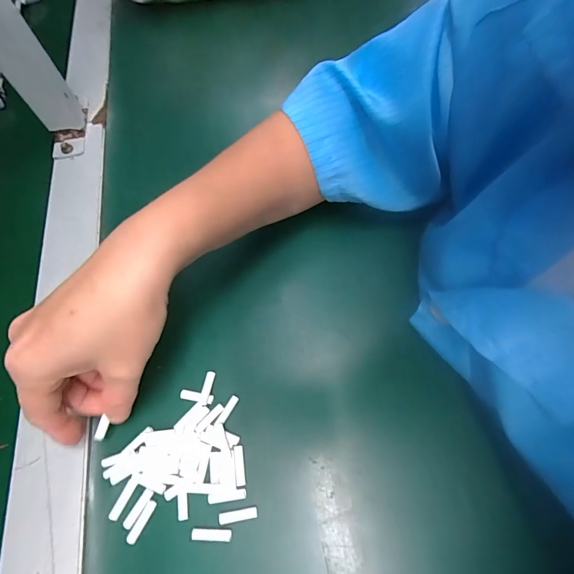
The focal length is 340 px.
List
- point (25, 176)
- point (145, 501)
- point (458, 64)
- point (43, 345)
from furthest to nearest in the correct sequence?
1. point (25, 176)
2. point (145, 501)
3. point (458, 64)
4. point (43, 345)

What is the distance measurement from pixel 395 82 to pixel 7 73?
12.64 inches

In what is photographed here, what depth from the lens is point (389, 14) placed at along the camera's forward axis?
1.640 ft

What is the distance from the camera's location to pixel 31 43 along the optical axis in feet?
0.96

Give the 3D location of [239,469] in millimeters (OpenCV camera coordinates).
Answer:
(-30, 116, 218)

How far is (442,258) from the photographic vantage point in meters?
0.22

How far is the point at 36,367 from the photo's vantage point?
0.17 m

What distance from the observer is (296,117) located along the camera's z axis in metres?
0.23

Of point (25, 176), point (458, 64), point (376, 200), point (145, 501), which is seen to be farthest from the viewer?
point (25, 176)

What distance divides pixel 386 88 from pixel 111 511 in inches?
12.51

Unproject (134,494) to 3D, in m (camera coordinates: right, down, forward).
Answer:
(-0.095, 0.130, 0.214)

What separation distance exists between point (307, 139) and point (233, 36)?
0.36m

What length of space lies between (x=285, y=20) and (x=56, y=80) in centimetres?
31.3

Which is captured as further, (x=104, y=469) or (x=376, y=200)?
(x=376, y=200)

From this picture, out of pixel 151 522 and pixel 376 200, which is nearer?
pixel 151 522

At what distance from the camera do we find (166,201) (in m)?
0.20

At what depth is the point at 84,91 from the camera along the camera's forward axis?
1.398 feet

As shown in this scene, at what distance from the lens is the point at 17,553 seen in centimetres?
20.8

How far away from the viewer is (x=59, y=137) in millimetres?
349

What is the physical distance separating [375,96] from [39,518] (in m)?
0.34

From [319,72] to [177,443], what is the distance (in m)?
0.27

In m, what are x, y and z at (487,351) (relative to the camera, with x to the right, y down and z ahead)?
(0.107, 0.035, 0.183)

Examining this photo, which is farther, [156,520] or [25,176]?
[25,176]
